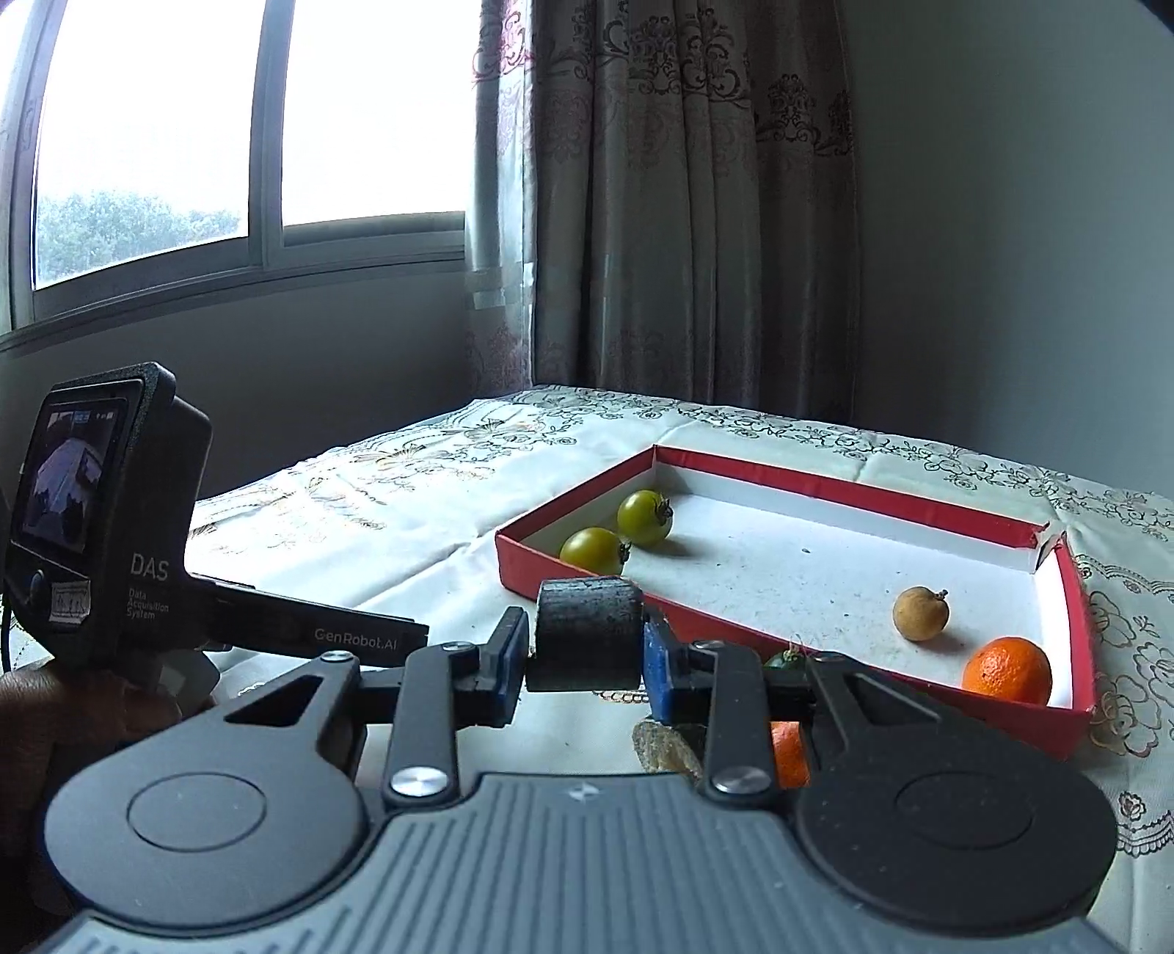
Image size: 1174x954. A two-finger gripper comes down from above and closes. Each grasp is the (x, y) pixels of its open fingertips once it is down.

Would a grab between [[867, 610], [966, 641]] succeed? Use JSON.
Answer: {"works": true}

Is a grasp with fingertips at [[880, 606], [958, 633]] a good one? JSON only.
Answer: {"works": true}

